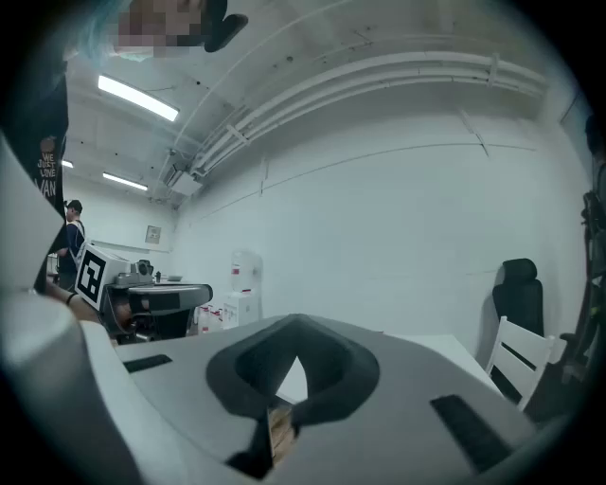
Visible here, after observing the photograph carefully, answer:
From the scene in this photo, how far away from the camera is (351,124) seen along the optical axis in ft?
4.063

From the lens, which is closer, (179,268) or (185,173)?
(185,173)

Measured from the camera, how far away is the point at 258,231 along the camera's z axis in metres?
1.604

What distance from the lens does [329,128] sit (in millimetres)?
1363

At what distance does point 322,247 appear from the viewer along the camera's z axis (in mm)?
1196

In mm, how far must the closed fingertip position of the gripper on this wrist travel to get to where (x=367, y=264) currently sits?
1026

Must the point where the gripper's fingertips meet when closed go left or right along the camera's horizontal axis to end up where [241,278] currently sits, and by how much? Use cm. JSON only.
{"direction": "left", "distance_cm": 58.9}

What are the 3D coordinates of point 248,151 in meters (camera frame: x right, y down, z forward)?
(-0.909, -1.545, 2.093)

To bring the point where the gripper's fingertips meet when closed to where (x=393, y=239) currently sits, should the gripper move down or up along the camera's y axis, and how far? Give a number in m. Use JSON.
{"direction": "up", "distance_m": 0.078}

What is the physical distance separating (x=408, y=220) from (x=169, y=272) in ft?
18.083

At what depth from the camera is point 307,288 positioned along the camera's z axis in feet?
3.947

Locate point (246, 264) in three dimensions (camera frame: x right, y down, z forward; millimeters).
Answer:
(-563, 224, 1382)

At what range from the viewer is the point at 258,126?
1.346 m

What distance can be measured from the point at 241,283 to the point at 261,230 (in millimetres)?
617

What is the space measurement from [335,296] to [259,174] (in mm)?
1715

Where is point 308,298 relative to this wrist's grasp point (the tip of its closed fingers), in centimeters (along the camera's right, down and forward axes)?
(5.7, 43.2, 107.8)

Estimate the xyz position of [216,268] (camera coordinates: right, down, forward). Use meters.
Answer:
(-1.296, 0.391, 1.952)

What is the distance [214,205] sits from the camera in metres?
2.305

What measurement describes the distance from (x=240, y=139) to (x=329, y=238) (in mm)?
1650

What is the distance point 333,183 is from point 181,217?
14.263 feet

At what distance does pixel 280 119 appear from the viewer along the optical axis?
130.1cm

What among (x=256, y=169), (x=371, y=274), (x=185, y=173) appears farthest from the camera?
(x=185, y=173)

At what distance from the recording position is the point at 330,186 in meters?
1.246

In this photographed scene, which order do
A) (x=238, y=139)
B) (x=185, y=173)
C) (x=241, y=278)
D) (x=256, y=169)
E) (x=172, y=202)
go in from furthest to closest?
(x=172, y=202) → (x=185, y=173) → (x=256, y=169) → (x=238, y=139) → (x=241, y=278)

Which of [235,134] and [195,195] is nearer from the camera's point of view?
[235,134]

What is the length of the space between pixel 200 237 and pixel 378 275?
2.927 meters

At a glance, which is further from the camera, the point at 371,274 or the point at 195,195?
the point at 195,195
